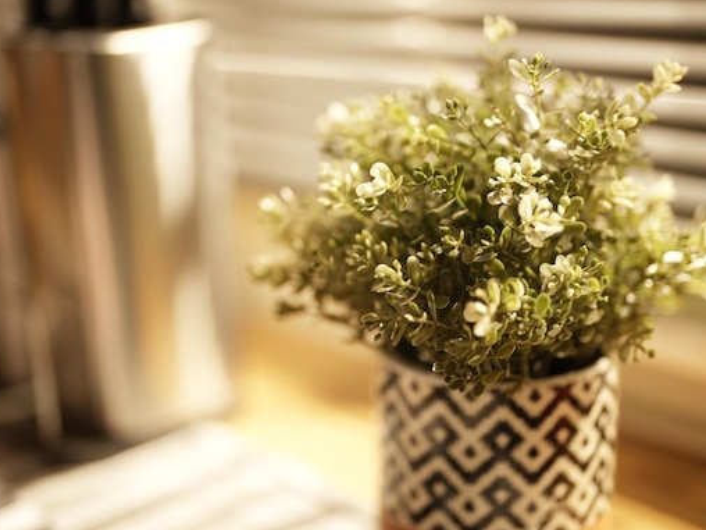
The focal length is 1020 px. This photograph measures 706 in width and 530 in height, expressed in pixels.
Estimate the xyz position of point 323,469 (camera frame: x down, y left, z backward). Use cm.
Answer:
(16, 2, -80)

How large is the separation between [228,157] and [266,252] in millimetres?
118

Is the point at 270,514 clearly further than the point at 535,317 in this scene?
Yes

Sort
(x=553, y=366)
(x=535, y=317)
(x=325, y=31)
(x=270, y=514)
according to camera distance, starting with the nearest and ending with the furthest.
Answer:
(x=535, y=317)
(x=553, y=366)
(x=270, y=514)
(x=325, y=31)

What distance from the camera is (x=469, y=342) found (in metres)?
0.51

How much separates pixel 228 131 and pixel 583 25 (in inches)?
18.5

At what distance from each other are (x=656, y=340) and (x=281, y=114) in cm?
48

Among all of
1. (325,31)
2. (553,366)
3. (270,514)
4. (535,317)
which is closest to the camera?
(535,317)

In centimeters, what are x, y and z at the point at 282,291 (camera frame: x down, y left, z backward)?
(3, 7, -106)

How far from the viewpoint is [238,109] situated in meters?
1.14

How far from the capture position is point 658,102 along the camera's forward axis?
0.79 m

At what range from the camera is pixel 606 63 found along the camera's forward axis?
799 millimetres

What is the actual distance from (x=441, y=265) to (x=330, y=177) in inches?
3.3

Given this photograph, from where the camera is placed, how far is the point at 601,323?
0.59 metres

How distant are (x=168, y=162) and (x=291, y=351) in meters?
0.30

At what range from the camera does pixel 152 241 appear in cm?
80

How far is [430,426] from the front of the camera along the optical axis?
61 centimetres

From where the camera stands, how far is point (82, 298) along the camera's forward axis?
31.3 inches

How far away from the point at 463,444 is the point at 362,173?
0.17m

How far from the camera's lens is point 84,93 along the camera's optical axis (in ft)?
2.47

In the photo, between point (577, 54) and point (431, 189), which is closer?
point (431, 189)

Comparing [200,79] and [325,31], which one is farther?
[325,31]

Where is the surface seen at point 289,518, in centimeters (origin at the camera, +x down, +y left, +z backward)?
(18, 4, -72)
